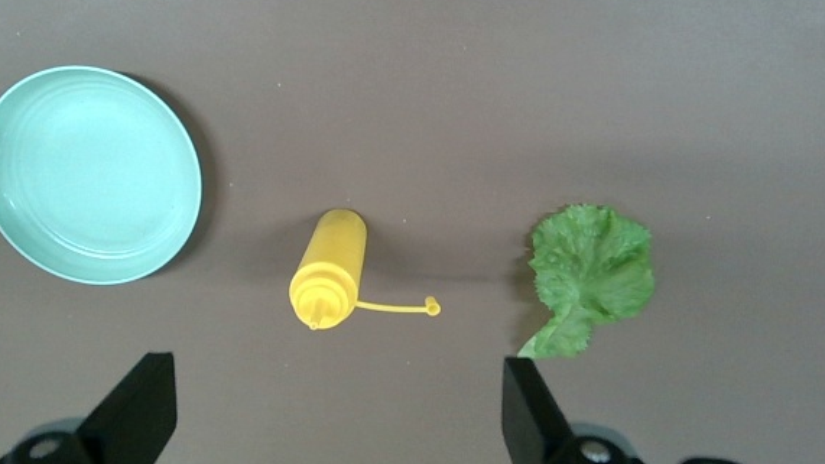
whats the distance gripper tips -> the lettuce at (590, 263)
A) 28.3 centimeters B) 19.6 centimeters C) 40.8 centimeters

C)

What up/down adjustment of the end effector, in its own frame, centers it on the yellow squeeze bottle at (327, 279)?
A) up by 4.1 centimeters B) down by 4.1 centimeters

B)

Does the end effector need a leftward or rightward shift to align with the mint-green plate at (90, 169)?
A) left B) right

A)

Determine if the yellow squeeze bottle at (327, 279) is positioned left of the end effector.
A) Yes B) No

A)

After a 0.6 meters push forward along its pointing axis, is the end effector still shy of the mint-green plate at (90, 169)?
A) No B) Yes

A)

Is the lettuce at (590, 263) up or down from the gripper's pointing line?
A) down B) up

A)

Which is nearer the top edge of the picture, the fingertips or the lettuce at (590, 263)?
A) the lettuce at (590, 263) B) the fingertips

A)

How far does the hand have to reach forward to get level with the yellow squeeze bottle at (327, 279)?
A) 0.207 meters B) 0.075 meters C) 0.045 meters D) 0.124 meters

A)

